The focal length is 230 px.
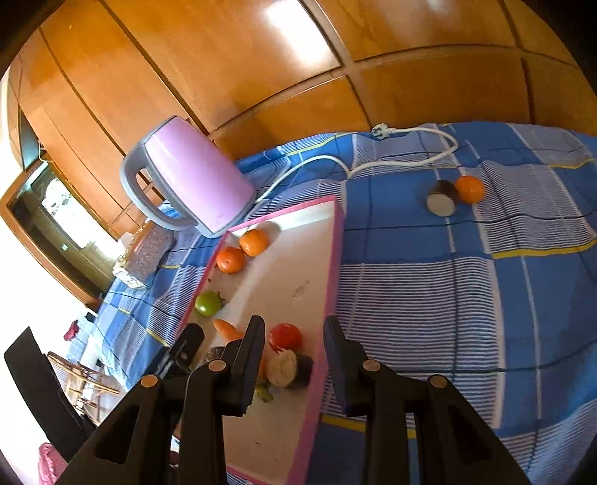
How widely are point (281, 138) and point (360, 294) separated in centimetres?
42.0

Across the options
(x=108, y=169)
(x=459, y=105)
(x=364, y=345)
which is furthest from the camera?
(x=108, y=169)

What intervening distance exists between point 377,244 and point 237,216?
0.269m

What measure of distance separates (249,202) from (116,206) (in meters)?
0.993

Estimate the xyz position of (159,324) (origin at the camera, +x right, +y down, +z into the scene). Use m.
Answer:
(-0.235, 0.112, 0.342)

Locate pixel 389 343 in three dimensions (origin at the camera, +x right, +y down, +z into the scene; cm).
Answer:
(7.7, 6.7, 16.5)

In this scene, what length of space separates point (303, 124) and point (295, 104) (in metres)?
0.051

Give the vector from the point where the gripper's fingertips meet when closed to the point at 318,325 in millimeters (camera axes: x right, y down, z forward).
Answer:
(22, 23, 74)

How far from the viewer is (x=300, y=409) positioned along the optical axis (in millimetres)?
157

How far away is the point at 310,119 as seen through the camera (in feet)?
1.386

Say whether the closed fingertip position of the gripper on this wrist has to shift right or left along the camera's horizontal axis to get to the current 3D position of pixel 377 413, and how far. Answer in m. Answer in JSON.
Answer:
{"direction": "right", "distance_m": 0.024}

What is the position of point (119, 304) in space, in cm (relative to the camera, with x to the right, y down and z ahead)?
(-55.6, 14.3, 57.0)

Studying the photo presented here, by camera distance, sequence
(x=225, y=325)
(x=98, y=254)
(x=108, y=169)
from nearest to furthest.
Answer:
(x=225, y=325)
(x=108, y=169)
(x=98, y=254)

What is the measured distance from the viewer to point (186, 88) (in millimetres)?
400

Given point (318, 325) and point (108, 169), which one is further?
point (108, 169)

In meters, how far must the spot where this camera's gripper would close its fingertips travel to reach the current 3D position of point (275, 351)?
0.074

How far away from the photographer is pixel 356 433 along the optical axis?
5.01 inches

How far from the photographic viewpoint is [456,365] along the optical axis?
124mm

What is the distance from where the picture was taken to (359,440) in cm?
12.3

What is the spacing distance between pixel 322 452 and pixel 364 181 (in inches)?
12.31

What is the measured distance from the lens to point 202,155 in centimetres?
34.9

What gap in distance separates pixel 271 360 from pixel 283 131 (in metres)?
0.470

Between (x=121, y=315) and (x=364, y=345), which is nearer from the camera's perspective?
(x=364, y=345)

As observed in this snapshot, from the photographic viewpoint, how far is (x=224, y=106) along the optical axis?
43.2 cm

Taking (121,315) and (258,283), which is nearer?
(258,283)

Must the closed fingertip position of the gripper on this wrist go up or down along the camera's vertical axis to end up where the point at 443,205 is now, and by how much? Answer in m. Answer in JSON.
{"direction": "up", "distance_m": 0.096}

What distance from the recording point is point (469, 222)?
193mm
